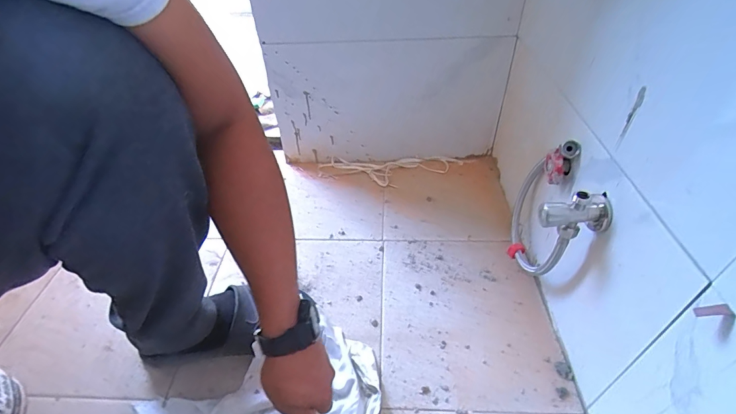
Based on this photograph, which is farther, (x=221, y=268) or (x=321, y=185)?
(x=321, y=185)

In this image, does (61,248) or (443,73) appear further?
(443,73)

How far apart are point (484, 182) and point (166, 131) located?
0.73m

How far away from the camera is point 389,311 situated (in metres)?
0.63

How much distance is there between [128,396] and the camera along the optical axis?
546 mm

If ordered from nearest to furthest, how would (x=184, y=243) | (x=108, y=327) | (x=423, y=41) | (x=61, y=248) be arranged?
(x=61, y=248), (x=184, y=243), (x=108, y=327), (x=423, y=41)

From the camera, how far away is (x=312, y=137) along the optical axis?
2.949 ft

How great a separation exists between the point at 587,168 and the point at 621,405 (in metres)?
0.28

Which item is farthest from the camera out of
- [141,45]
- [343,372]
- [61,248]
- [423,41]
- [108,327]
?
[423,41]

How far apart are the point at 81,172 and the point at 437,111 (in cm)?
76.4

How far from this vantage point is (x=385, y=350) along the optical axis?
0.58m

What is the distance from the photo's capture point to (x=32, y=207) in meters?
0.26

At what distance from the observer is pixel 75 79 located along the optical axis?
0.22 meters

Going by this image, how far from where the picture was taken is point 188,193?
13.58 inches

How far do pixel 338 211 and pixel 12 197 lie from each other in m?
0.58

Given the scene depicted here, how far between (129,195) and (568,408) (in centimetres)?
57.4

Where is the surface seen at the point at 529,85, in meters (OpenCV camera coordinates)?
(0.320, -0.240, 0.748)

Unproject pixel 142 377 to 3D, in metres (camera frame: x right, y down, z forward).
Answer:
(-0.336, 0.254, 0.568)

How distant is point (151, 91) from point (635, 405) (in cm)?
54.6

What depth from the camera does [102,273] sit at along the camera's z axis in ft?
1.11

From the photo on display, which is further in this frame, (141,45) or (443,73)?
(443,73)

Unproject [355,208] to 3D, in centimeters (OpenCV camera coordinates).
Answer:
(-2.6, 0.3, 81.3)

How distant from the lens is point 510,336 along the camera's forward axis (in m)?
0.58
